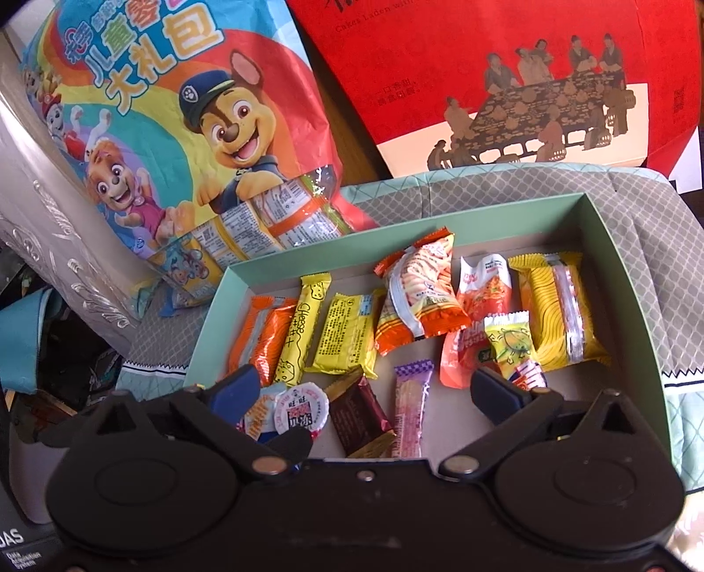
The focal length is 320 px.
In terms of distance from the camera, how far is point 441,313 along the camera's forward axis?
23.0 centimetres

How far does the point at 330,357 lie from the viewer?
273mm

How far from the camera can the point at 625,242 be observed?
23.8 cm

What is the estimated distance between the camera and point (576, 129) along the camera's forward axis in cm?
29.0

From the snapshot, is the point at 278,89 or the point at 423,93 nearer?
the point at 278,89

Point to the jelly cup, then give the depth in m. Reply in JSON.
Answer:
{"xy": [302, 411], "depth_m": 0.242}

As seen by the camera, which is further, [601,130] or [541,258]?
[601,130]

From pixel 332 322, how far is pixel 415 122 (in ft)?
0.75

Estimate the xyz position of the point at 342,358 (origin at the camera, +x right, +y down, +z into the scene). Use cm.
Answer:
(-1.7, 5.7, 26.8)

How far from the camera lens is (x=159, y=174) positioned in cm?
32.4

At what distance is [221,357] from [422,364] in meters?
0.22

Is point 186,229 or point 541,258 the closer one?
point 541,258

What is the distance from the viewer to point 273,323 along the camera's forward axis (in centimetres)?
32.5

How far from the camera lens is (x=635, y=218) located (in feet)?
0.78

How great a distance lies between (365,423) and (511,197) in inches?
10.85

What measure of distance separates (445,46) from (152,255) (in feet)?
1.43

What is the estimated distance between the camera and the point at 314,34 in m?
0.24

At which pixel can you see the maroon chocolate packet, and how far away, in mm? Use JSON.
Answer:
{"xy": [361, 416], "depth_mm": 234}

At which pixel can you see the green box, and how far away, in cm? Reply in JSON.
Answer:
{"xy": [616, 263], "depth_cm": 18.5}

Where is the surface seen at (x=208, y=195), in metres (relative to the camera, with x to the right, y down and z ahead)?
(-0.171, -0.105, 0.323)
